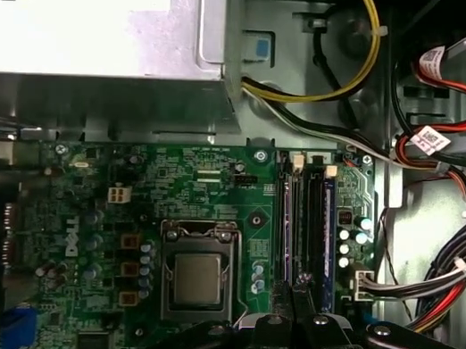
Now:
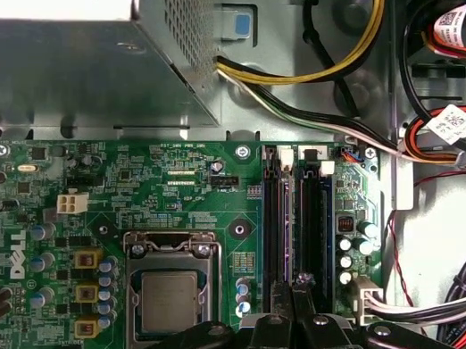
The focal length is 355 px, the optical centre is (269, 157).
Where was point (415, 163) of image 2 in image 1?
[404, 169]
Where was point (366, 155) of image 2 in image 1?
[363, 161]
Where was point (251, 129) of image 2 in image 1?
[267, 137]
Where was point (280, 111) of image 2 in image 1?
[293, 123]
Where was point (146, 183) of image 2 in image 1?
[180, 179]
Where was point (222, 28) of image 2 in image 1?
[245, 50]
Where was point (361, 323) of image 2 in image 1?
[356, 299]
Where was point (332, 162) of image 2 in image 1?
[335, 167]
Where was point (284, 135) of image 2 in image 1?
[295, 142]
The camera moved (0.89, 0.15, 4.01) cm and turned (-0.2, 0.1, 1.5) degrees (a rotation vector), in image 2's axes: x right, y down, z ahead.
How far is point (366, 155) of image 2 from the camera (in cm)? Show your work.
Same point in image 1: (363, 161)
Lens distortion: small
Without the rotation = (363, 161) rotated by (0.2, -0.1, -1.5) degrees = (362, 157)
Parallax in x = 362 - 366 = -4 px, too small to triangulate
Estimated depth ≈ 20.2 cm
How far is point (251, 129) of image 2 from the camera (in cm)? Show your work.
Same point in image 1: (267, 137)
Lens distortion: small
Without the rotation = (267, 137) rotated by (0.2, -0.1, -1.5) degrees = (266, 136)
Parallax in x = 266 - 251 = 15 px
Pixels from centre = 266 - 269 = -3 px
Depth = (focal length * move right - pixels from centre * move ahead) / parallax = (355 * 0.89 - (-3) * 4.01) / 15 = (315.95 - (-12.03)) / 15 = 327.98 / 15 = 21.9 cm
